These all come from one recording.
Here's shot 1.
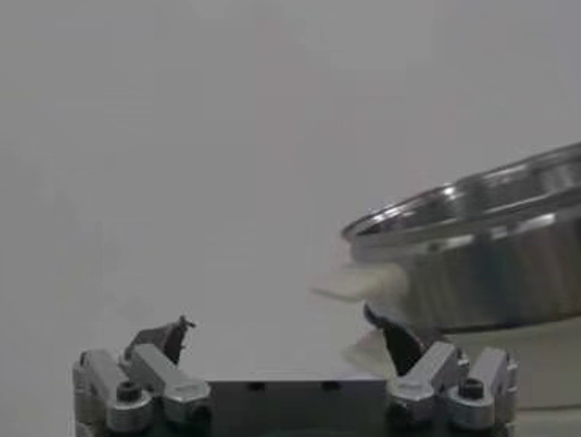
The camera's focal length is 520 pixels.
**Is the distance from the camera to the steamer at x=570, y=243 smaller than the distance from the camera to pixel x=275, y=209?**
yep

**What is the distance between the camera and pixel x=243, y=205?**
About 67.6 centimetres.

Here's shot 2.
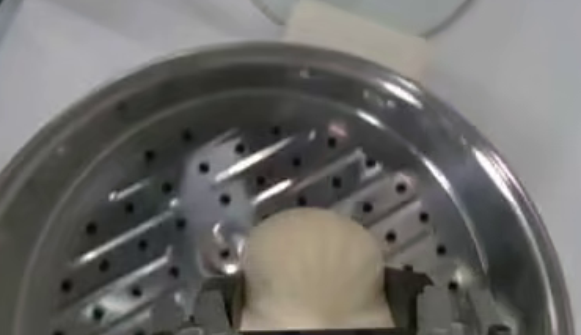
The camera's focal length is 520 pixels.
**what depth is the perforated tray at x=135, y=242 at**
It's about 31.1 centimetres away.

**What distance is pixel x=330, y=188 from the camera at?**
It's about 31.5 centimetres away.

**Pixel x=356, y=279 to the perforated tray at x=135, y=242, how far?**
Roughly 14.5 centimetres.

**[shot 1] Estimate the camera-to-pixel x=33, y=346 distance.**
Roughly 64.5 centimetres.

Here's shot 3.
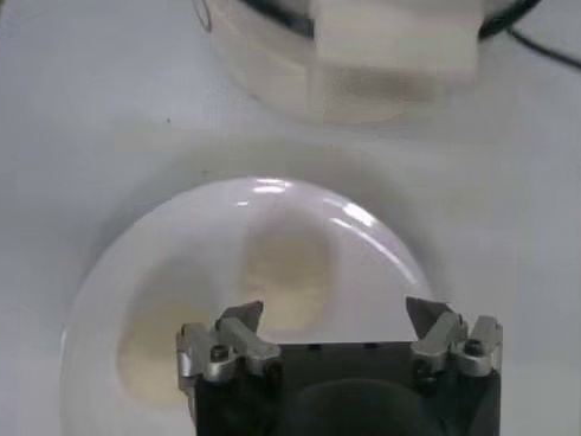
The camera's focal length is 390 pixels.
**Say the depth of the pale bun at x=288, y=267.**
Estimated at 34.6 centimetres.

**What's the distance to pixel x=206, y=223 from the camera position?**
Somewhere near 33.9 centimetres.

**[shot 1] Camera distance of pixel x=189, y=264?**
It's about 67.0 centimetres away.

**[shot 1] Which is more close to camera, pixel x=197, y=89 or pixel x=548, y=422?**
The closer one is pixel x=548, y=422.

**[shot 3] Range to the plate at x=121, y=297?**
Approximately 32.7 centimetres.

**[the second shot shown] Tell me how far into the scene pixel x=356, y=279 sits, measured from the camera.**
23.5 centimetres, roughly.

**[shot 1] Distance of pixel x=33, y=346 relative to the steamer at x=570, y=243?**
Somewhere around 61.4 centimetres.

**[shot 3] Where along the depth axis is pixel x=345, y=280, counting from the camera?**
Somewhere near 34.5 centimetres.

